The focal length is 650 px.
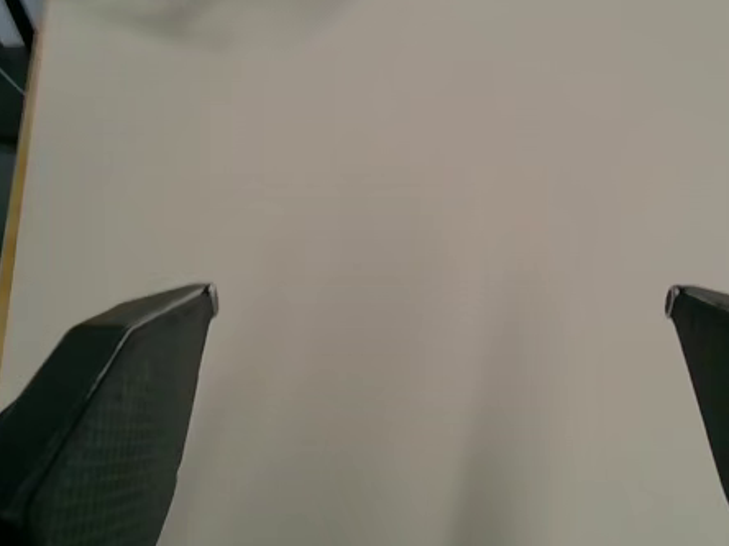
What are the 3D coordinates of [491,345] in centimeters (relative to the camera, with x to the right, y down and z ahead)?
(3.9, 2.2, 19.8)

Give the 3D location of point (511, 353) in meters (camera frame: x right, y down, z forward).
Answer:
(0.045, 0.024, 0.195)

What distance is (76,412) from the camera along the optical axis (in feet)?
0.209

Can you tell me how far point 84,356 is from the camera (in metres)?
0.071

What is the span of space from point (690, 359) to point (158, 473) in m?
0.076

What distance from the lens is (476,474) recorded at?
174 millimetres

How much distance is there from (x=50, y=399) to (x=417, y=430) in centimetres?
13.0

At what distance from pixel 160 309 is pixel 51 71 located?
0.271 meters

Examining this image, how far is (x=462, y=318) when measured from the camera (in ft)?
0.669

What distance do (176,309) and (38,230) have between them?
0.597 feet

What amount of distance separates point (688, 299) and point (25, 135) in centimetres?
26.6

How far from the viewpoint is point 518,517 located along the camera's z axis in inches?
6.55

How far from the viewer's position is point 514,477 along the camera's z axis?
0.173m

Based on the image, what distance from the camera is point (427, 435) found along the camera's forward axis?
18.2cm

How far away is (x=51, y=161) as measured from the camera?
26.7 centimetres

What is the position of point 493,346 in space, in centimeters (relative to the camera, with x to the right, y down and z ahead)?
(4.0, 2.3, 19.7)

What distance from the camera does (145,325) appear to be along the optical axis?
0.256 ft
